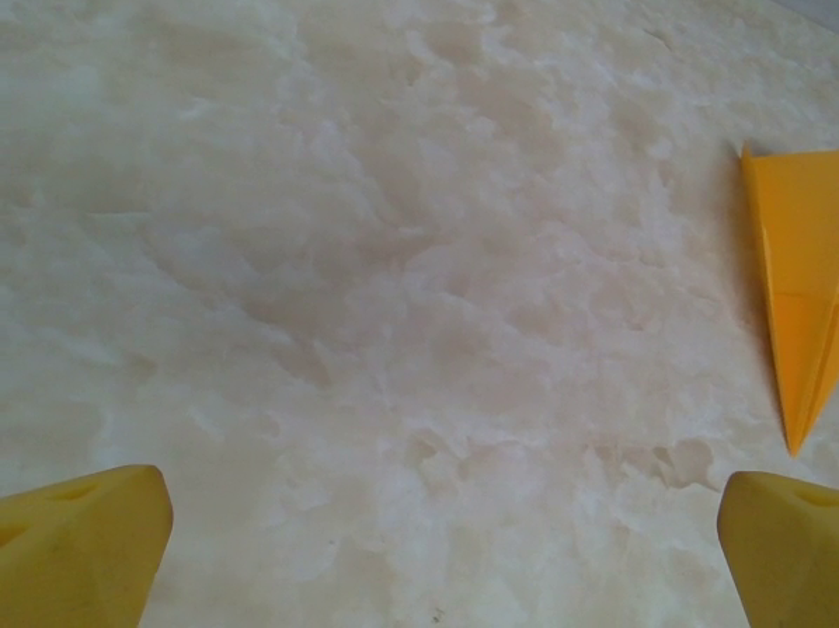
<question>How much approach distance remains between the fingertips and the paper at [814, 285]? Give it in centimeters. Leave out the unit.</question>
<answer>23.2</answer>
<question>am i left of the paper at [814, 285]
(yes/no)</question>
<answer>Yes.</answer>
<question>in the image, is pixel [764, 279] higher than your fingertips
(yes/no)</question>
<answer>Yes.</answer>
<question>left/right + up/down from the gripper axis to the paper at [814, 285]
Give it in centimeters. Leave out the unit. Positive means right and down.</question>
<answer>[22.4, 6.7]</answer>
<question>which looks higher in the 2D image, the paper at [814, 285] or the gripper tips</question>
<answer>The paper at [814, 285].</answer>
